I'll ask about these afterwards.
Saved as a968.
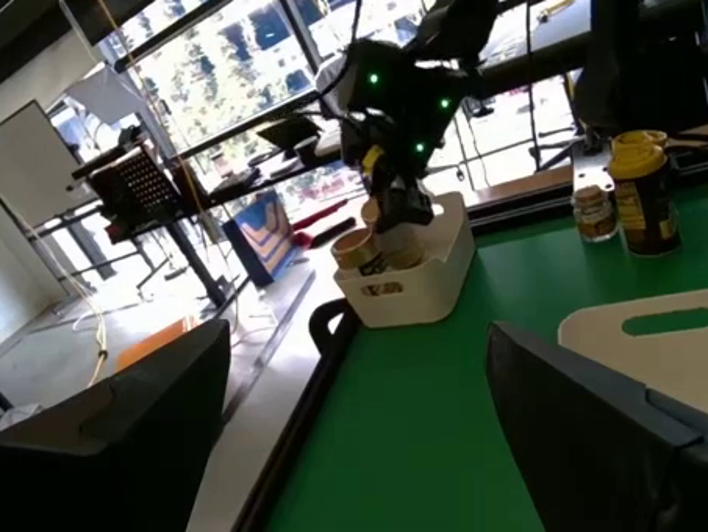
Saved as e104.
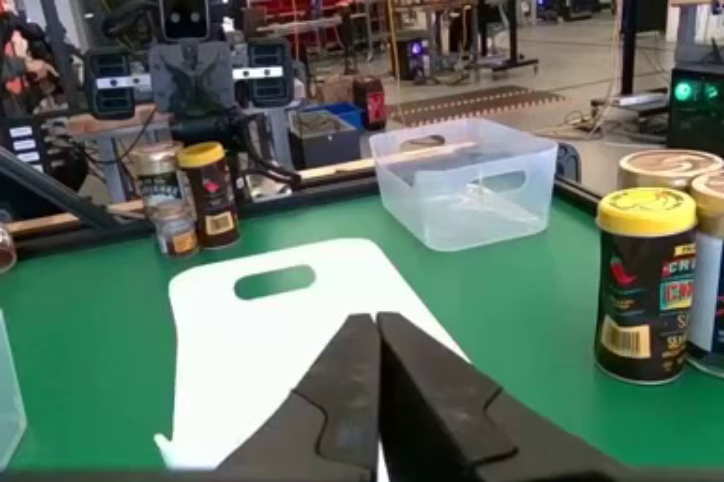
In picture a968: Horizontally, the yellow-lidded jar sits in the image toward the right.
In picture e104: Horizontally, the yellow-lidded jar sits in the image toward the right.
